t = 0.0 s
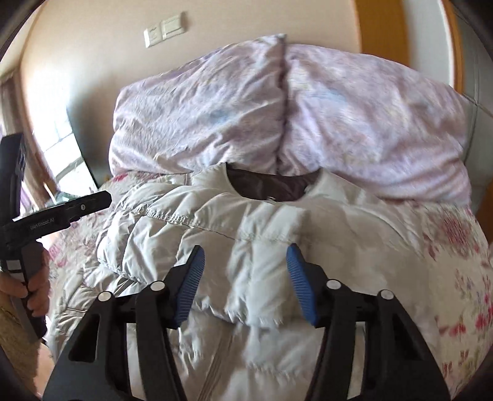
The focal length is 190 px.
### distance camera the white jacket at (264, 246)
I'd say 18.7 cm.

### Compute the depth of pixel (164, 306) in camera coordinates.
Its depth is about 6.5 cm.

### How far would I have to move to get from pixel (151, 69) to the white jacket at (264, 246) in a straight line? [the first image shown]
It comes to 73.2 cm.

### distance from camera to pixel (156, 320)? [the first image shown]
That's 5.3 cm.

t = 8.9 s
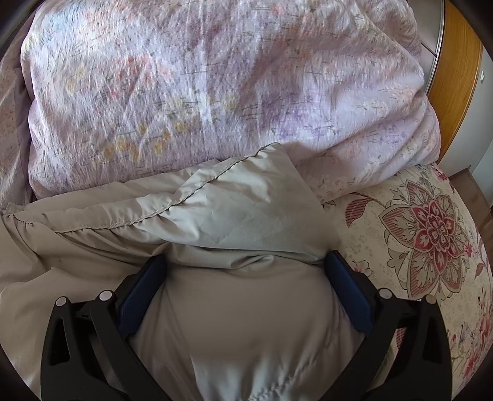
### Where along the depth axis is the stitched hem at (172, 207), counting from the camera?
The camera is 10.1 cm from the stitched hem at (172, 207).

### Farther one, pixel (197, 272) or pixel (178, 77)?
Pixel (197, 272) is farther.

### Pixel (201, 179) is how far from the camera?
About 10.7 cm.

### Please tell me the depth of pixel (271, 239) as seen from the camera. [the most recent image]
Looks like 10.0 cm.

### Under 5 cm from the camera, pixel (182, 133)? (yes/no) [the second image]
no

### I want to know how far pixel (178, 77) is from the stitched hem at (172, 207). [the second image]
It comes to 7.2 cm.

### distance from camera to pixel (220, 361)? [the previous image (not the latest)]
Somewhere near 13.7 cm.

